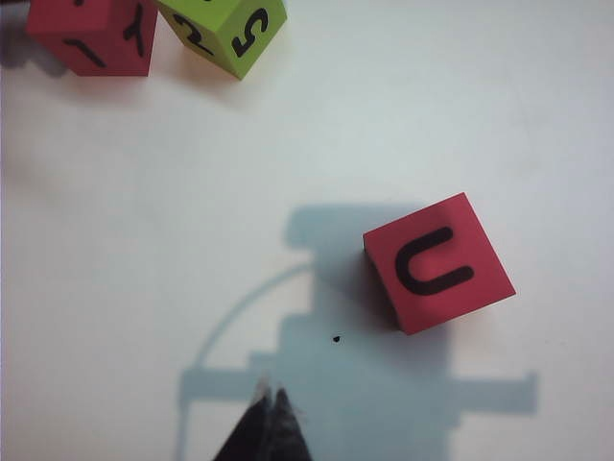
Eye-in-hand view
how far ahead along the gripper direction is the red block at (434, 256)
Approximately 99 mm
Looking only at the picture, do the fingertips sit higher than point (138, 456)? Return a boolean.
True
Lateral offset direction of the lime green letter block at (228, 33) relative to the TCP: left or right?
Left
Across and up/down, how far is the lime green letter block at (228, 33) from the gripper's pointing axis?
Left by 41 mm / up by 47 mm
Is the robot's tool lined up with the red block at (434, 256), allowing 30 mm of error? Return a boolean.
False
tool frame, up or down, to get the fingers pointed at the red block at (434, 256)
Down
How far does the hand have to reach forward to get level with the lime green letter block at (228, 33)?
Approximately 200 mm
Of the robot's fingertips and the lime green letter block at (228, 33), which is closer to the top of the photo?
The lime green letter block at (228, 33)
